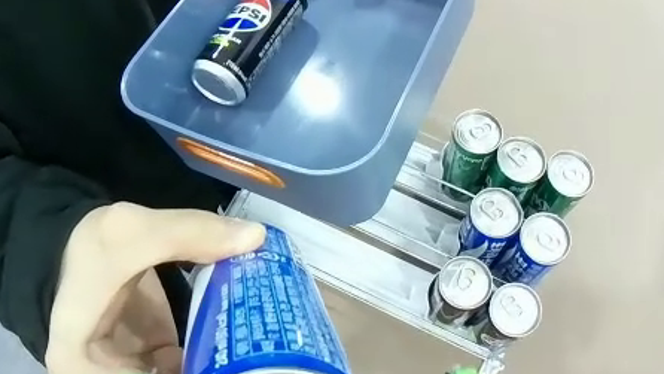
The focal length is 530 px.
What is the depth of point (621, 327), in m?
0.563
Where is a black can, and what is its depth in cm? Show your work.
Pixel: (249, 36)
Endpoints: (225, 21), (271, 52)
Size in pixels = √((271 − 225)² + (52 − 21)²) = 55 px
True size ≈ 4.5 cm
Distance = focal length × true size / size in pixels = 530 × 4.5 / 55 = 43.4 cm
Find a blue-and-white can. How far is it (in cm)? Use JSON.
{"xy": [264, 362], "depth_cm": 14.4}
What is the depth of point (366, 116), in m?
0.412
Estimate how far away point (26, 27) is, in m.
0.398
